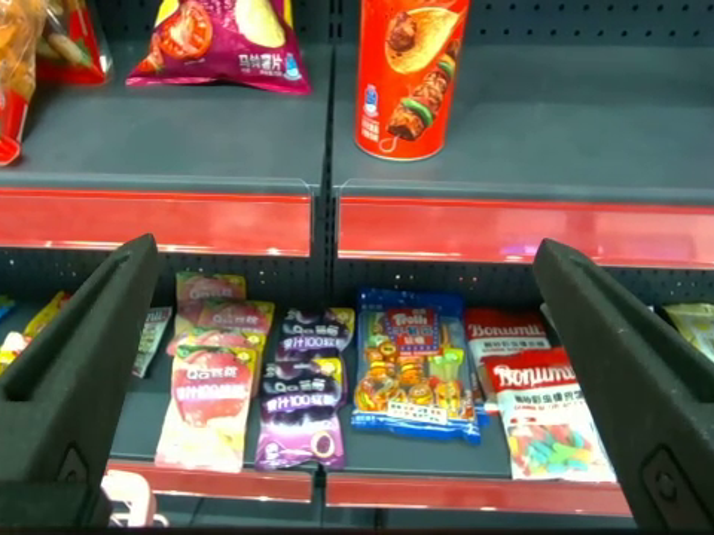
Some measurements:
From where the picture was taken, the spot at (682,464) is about 8.0 cm away.
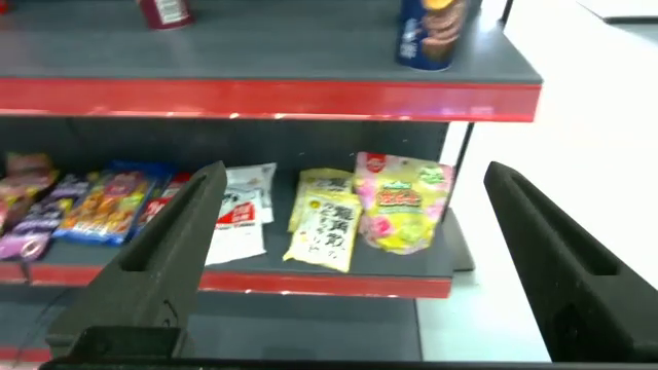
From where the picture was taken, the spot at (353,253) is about 70.2 cm away.
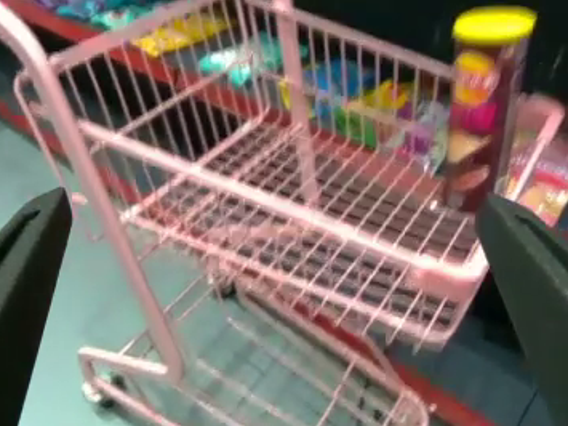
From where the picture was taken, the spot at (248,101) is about 102.0 cm away.
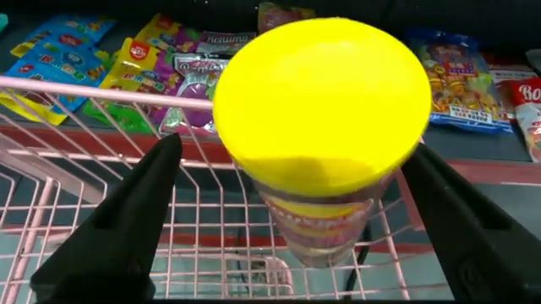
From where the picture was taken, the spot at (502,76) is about 53.0 cm away.
